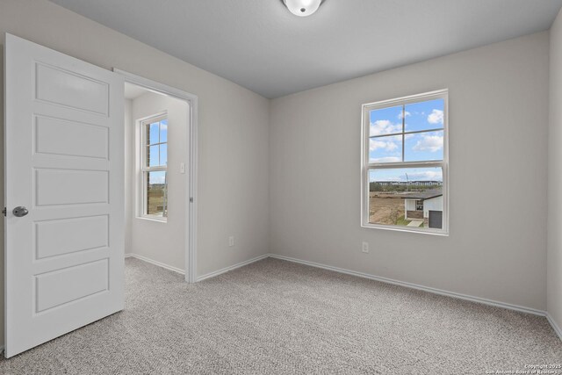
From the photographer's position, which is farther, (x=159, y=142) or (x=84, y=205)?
(x=159, y=142)

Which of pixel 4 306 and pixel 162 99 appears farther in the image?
pixel 162 99

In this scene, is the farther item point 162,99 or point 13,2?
point 162,99

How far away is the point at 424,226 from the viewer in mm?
2936

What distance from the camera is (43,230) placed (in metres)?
1.87

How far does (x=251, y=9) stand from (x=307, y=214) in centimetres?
253

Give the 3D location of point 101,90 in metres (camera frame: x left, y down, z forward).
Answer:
(1.46, -0.79, 2.17)

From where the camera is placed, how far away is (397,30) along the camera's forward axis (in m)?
2.29

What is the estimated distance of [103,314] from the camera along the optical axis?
2209 mm

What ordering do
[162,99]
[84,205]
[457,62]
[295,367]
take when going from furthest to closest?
[162,99]
[457,62]
[84,205]
[295,367]

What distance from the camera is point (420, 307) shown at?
2.46 metres

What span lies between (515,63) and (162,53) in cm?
333

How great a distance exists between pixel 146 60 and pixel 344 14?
187 centimetres

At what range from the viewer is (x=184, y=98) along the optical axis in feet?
9.71

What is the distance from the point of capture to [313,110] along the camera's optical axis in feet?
12.0

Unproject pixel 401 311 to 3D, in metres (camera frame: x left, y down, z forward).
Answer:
(-1.09, 1.11, 2.40)

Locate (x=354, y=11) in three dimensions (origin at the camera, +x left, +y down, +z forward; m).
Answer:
(-0.57, -1.36, 2.06)

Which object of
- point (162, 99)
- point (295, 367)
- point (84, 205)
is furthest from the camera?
point (162, 99)

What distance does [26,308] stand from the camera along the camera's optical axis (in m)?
1.79

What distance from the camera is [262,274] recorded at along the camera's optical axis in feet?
11.1

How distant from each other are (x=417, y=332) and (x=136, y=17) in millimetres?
3335

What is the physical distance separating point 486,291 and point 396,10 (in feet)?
8.61

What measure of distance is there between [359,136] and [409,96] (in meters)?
0.69
